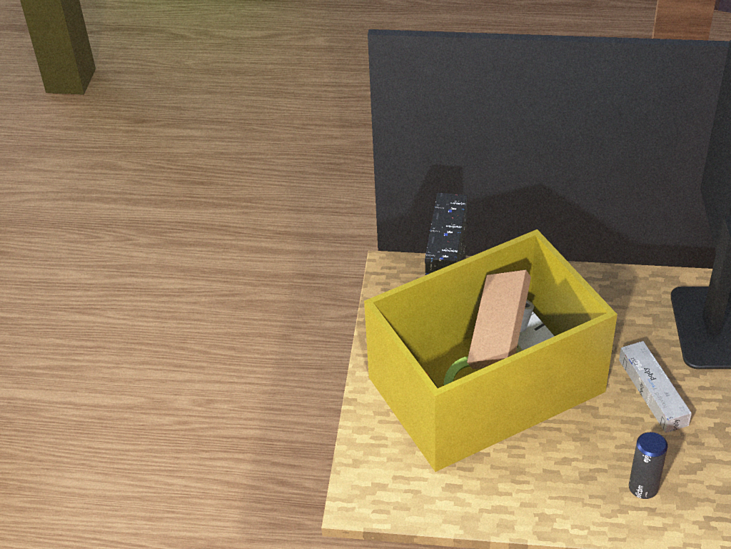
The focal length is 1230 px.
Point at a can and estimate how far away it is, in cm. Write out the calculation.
Location: (647, 465)
Endpoints: (632, 462), (662, 468)
Span in the image = sqrt((662 - 632)^2 + (468 - 462)^2) = 31 px
Actual span ≈ 5.2 cm
Distance from the camera = focal length * actual span / span in the image = 1230 * 5.2 / 31 = 206.3 cm
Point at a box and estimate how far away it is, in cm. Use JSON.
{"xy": [499, 318], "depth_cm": 226.7}
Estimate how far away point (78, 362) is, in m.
3.715
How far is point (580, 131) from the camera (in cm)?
265.2
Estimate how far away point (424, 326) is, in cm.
238.8
